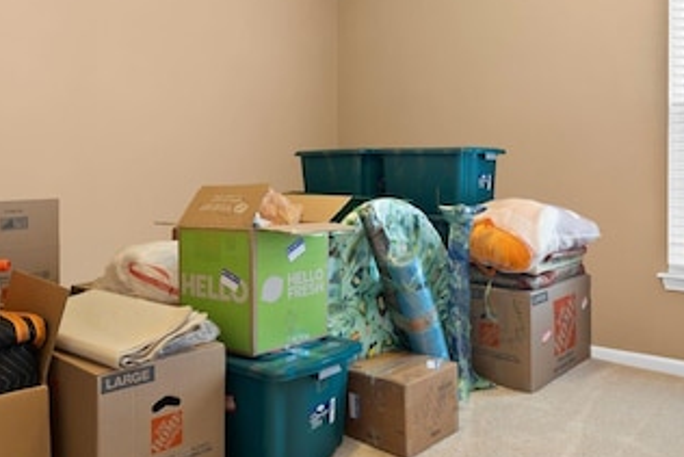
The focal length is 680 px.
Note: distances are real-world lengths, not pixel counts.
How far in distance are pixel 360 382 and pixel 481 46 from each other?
86.7 inches

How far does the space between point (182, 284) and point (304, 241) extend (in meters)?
0.47

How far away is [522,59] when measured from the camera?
3.72 meters

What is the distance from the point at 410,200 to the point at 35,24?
6.30 ft

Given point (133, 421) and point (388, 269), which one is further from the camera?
point (388, 269)

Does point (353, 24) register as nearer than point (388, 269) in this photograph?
No

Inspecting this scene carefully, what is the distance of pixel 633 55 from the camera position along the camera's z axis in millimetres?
3345

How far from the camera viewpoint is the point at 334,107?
15.2ft

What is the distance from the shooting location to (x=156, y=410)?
6.90 feet

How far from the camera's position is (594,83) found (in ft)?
11.5

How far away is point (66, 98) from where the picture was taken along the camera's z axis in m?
3.20

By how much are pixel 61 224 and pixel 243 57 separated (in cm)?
143

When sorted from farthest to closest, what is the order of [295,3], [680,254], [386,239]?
[295,3]
[680,254]
[386,239]

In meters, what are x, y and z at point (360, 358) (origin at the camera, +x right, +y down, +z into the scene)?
(0.07, 0.50, 2.78)

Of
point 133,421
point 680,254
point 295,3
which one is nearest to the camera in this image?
point 133,421

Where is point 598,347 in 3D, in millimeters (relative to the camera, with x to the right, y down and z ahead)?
(1347, 611, 3652)

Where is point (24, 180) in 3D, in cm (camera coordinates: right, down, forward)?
(-142, -22, 309)

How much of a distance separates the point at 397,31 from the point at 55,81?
210 centimetres

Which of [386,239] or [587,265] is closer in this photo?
[386,239]

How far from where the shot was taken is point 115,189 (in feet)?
11.3

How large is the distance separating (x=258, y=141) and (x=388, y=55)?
40.1 inches

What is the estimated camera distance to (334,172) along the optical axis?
3644mm

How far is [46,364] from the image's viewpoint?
2.09 m
